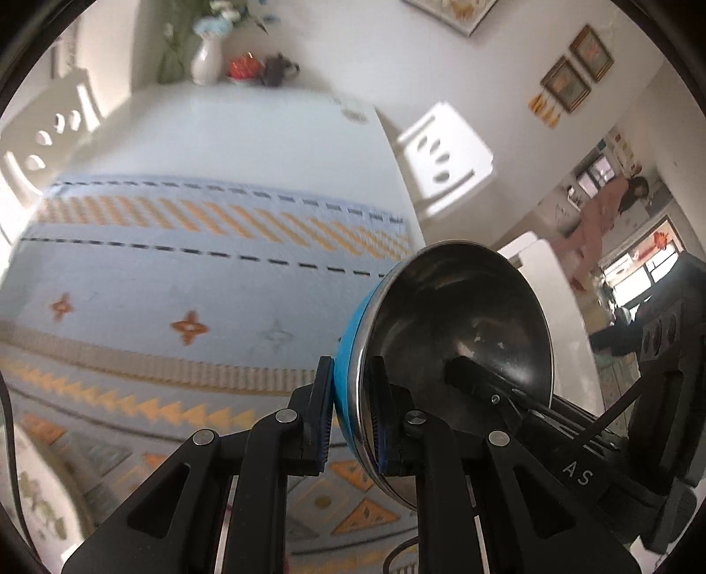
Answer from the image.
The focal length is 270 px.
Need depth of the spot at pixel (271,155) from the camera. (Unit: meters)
The camera is 0.451 m from the spot at pixel (271,155).

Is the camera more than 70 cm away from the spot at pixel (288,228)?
No

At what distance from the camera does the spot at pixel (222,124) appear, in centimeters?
Approximately 45.3 cm.

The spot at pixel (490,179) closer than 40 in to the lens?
Yes

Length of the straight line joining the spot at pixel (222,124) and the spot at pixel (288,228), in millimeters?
Looks like 336 mm.

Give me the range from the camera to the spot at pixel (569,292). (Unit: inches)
Its depth is about 12.8 in.

